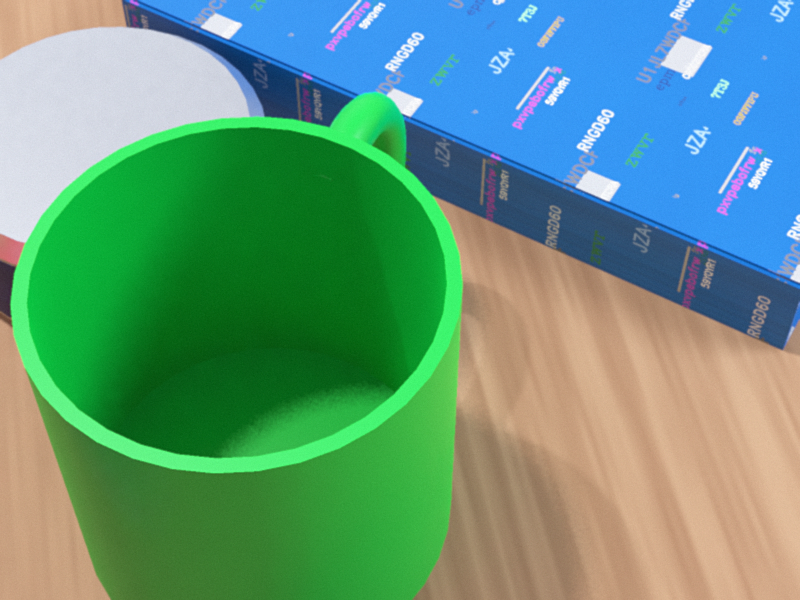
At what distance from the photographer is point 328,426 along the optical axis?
367 mm

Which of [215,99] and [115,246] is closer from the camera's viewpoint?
[115,246]

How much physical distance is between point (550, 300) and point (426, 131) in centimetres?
5.5

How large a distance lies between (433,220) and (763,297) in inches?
4.38

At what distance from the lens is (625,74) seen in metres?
0.41

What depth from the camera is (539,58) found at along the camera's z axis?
1.353 feet

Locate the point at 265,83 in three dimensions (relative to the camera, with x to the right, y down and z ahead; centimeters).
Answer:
(-3.7, -6.0, 42.1)

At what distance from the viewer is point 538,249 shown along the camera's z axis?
1.331 feet

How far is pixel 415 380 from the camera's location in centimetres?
27.9

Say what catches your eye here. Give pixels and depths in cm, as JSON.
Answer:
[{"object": "mug", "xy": [250, 354], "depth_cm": 38.0}]

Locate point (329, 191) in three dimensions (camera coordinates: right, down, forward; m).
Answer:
(-0.015, -0.023, 0.329)

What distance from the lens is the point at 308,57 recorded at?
1.354 feet

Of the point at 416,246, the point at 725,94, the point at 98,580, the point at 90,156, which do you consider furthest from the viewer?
the point at 725,94

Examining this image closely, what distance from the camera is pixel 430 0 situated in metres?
0.43

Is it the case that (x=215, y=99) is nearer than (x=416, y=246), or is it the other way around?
(x=416, y=246)

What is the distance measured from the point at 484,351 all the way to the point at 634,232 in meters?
0.05

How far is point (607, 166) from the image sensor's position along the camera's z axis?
389 mm

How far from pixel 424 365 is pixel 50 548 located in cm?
12.0
